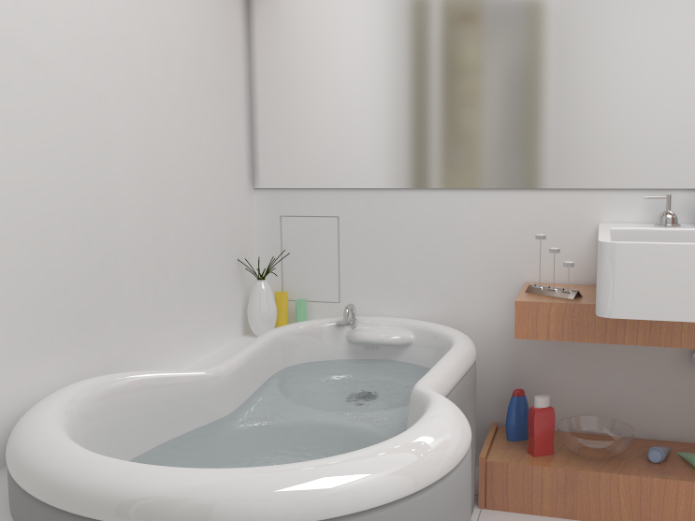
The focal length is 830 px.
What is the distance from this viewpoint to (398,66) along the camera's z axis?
2.99m

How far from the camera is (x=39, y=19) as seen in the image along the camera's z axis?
6.44ft

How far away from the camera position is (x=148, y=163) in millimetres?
2456

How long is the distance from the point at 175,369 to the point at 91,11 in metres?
1.12

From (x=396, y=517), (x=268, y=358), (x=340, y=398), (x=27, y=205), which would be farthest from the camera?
(x=268, y=358)

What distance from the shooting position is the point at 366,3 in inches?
118

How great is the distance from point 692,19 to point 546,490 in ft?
5.20

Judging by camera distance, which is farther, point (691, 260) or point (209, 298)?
point (209, 298)

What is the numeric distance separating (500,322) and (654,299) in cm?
76

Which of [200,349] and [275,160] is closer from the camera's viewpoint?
[200,349]

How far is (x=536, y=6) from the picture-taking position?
9.27 ft

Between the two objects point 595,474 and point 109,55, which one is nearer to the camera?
point 109,55

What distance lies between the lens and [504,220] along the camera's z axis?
9.72 feet

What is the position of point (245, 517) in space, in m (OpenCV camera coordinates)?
(-0.17, 0.43, 1.36)

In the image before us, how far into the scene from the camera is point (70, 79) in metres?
2.08

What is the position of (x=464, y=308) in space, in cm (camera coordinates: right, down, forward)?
(43, 18, 305)

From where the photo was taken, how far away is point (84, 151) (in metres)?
2.15

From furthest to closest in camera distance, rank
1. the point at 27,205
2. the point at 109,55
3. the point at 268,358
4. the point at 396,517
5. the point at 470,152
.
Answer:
the point at 470,152
the point at 268,358
the point at 109,55
the point at 27,205
the point at 396,517

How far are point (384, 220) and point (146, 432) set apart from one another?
4.27 feet

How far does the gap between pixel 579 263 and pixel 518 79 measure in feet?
2.19

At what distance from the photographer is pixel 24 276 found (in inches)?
76.1

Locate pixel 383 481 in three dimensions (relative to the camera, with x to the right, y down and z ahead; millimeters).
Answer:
(63, 390, 1461)

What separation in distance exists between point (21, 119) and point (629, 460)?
83.1 inches
